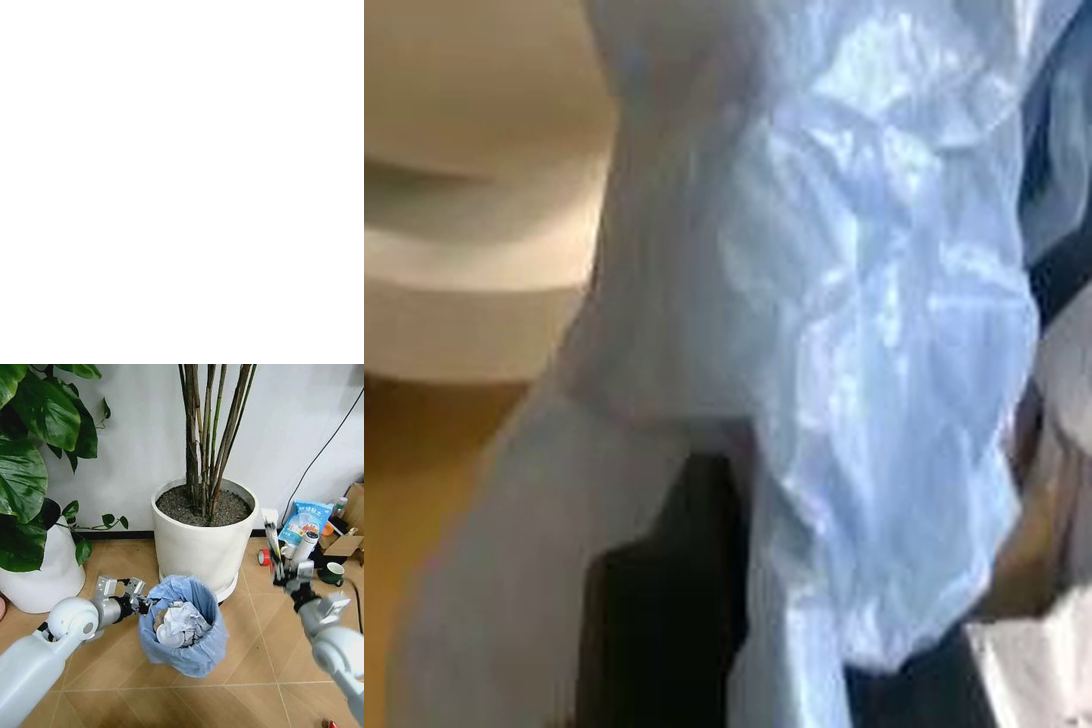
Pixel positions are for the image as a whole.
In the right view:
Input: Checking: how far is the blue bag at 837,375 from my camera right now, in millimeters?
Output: ~105 mm.
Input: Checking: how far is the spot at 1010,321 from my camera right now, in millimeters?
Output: ~121 mm.
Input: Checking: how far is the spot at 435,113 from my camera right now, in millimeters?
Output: ~318 mm.
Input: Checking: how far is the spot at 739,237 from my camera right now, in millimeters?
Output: ~105 mm.
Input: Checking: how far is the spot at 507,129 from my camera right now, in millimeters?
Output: ~325 mm.
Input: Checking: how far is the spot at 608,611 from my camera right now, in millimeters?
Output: ~109 mm.
